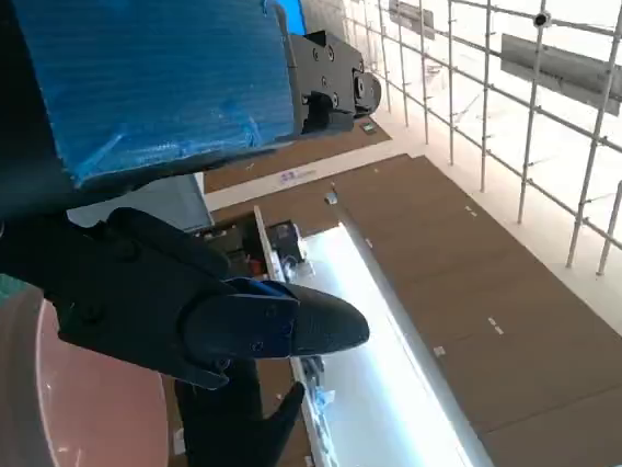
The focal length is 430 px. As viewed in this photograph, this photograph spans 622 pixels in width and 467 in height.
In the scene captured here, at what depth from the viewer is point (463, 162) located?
426.4cm

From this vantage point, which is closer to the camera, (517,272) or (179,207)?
(179,207)

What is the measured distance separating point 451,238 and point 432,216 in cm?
30.8

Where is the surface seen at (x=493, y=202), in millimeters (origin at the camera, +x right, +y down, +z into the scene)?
(1573, -270, 3714)

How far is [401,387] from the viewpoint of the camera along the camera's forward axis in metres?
2.52

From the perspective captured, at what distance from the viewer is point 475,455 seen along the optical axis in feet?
6.79

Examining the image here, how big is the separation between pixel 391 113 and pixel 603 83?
2.81 m

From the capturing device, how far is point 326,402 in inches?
97.86

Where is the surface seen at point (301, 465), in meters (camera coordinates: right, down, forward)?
(-0.045, 1.120, 2.071)

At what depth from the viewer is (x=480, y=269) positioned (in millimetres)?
2930

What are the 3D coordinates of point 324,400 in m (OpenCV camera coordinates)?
(0.079, 0.969, 2.494)

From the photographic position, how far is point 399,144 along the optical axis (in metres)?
4.63

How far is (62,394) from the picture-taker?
0.993ft

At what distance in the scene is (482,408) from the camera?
2.19 metres

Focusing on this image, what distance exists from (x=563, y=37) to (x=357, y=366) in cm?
260.4

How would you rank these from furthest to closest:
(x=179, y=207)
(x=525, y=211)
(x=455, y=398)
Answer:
1. (x=525, y=211)
2. (x=455, y=398)
3. (x=179, y=207)

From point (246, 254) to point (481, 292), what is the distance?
165.3cm

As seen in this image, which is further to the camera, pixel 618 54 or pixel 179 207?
pixel 618 54

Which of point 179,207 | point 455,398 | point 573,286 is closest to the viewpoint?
point 179,207

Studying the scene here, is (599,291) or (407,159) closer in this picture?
(599,291)

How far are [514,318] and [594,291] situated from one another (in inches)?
25.87

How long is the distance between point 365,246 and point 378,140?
187.1 centimetres

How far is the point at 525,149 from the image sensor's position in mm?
3501
